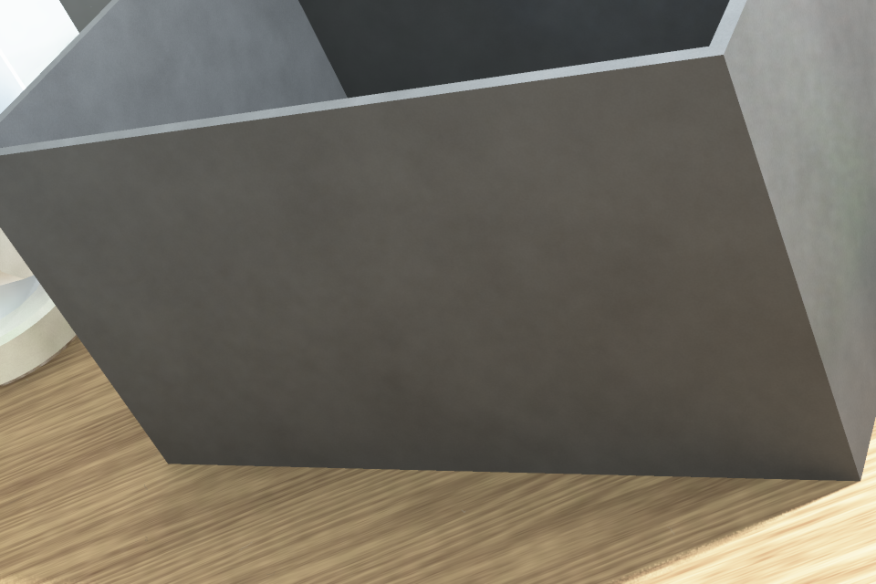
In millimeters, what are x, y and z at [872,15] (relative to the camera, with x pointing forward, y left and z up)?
(666, -204, 129)

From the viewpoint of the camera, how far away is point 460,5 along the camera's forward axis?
0.893 m

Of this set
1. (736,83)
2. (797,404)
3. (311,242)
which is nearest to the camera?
(736,83)

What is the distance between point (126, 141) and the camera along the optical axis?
2.118 ft

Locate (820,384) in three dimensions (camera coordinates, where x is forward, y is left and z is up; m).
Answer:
(0.584, -0.157, -0.038)

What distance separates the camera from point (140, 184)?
2.174 feet

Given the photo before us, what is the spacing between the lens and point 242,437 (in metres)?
0.777

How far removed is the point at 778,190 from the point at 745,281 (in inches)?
1.65

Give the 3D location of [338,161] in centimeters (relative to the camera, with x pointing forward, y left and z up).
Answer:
(60.2, 4.2, 5.5)

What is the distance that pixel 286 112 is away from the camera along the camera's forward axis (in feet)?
1.960

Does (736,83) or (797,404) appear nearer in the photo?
(736,83)

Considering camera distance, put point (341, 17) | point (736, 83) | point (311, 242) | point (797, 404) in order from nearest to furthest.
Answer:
1. point (736, 83)
2. point (797, 404)
3. point (311, 242)
4. point (341, 17)

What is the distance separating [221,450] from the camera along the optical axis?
0.794 metres

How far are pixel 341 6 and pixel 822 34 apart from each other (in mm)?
410

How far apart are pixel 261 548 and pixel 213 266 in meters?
0.154

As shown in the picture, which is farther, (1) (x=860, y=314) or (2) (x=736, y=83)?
(1) (x=860, y=314)

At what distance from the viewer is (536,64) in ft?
2.961

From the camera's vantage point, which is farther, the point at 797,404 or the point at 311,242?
the point at 311,242

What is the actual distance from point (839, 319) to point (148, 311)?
13.52 inches

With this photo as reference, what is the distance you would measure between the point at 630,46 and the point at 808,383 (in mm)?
338

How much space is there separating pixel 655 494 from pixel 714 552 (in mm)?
49

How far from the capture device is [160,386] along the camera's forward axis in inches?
30.43

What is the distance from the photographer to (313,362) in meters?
0.706
